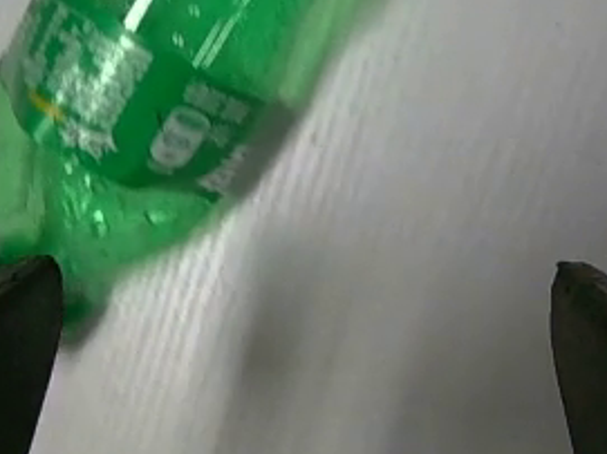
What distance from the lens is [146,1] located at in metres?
0.183

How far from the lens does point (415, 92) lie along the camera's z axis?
23.5 cm

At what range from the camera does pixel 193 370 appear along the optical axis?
0.244 metres

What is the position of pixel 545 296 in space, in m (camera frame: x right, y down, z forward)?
(0.064, 0.018, 0.233)

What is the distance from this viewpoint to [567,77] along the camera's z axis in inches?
9.07

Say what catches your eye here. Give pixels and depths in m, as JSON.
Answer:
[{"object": "green bottle", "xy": [182, 63], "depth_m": 0.186}]

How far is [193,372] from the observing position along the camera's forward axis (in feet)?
0.802

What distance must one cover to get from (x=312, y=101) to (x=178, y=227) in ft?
0.164

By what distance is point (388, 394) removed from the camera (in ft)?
0.784

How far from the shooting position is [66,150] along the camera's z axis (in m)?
0.190

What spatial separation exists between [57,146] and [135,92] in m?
0.021

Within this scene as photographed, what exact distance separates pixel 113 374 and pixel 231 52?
10.3 centimetres

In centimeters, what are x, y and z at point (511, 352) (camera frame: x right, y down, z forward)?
(5.6, 3.3, 23.5)

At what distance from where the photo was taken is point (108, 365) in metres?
0.247

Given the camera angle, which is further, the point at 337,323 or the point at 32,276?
the point at 337,323

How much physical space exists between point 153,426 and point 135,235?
0.058 meters

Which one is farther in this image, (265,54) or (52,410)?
(52,410)

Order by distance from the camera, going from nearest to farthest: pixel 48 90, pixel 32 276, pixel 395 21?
pixel 32 276 < pixel 48 90 < pixel 395 21
